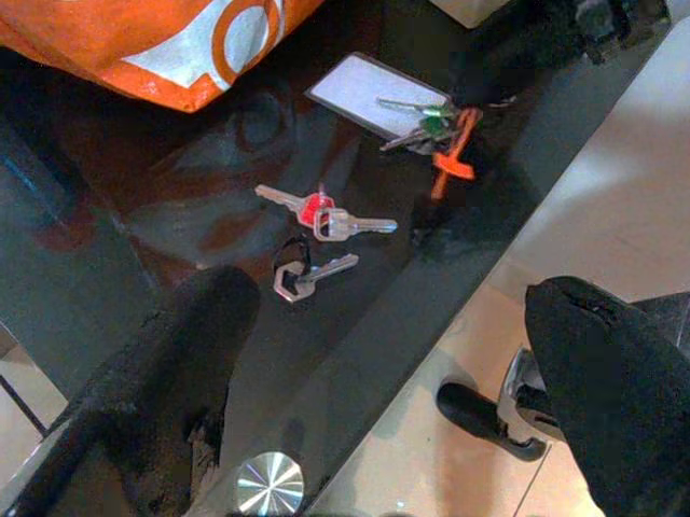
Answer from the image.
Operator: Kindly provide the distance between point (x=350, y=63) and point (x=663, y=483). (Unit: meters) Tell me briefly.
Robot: The real-world distance between point (x=350, y=63) and point (x=663, y=483) is approximately 0.310m.
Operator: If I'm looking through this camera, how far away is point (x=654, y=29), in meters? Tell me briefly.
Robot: The camera sees point (x=654, y=29) at a depth of 0.193m.
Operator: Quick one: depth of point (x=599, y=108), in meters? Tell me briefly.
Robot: In camera coordinates, point (x=599, y=108) has a depth of 0.302m.
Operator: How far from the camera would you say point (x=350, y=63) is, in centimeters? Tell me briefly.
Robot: Point (x=350, y=63) sits 31.5cm from the camera.
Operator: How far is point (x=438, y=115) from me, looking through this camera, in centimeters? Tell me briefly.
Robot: The estimated depth of point (x=438, y=115) from the camera is 28.8cm.
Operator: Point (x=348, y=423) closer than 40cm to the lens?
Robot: yes
